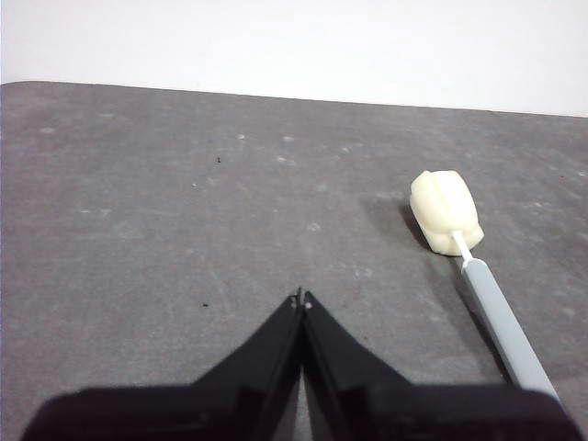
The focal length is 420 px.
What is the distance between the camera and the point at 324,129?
0.629 metres

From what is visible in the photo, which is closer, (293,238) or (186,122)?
(293,238)

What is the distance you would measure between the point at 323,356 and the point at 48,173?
425 millimetres

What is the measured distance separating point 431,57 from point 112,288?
644mm

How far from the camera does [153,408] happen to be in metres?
0.054

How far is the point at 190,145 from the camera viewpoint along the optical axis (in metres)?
0.517

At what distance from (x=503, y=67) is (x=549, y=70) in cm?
9.2

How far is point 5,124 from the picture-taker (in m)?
0.506

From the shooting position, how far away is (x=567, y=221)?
0.464m

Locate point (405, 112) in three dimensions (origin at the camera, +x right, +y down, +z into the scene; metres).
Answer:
(0.186, -0.193, 0.744)

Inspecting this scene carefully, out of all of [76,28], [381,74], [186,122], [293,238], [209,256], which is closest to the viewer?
[209,256]

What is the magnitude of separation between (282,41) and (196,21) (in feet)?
0.443

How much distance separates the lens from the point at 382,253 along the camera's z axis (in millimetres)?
370

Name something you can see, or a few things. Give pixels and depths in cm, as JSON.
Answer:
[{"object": "grey handle", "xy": [501, 317], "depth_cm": 28.5}]

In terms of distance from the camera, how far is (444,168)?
55.5cm

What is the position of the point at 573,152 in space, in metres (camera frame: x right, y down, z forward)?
(0.434, -0.110, 0.667)

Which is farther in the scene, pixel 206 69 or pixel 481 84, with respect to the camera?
pixel 481 84

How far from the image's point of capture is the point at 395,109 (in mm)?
754
